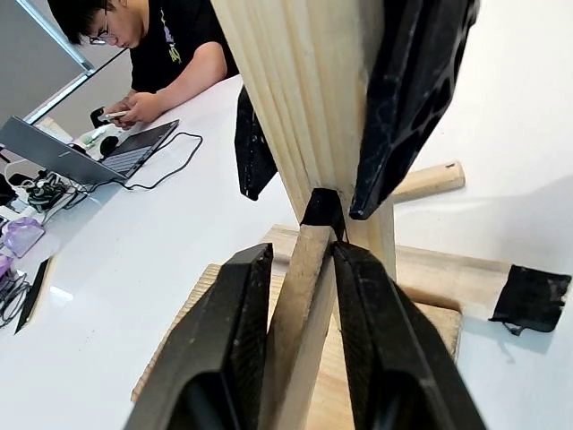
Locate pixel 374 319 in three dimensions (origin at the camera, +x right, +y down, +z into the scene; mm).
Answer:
(18, 19, 60)

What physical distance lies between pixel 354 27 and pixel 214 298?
0.080 m

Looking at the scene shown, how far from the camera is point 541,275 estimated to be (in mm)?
174

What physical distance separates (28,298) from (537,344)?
0.781 m

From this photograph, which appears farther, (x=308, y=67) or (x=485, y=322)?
(x=485, y=322)

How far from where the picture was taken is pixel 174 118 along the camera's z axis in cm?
90.5

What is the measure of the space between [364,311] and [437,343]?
0.053 ft

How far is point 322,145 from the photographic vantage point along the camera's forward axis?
0.105m

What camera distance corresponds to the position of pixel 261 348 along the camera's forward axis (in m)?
0.074

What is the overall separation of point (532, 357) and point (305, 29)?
212mm

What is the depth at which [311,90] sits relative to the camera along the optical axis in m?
0.091

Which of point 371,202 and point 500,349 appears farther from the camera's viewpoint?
point 500,349

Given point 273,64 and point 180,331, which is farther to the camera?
point 273,64

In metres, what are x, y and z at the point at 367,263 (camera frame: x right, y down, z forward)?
(0.021, 0.009, 0.078)

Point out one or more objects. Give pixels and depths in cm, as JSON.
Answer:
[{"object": "thin crossbar", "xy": [301, 296], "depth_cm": 8.7}]

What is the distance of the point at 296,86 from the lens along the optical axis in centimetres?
9.4

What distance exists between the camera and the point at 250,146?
5.18 inches

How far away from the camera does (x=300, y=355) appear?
8.1 centimetres
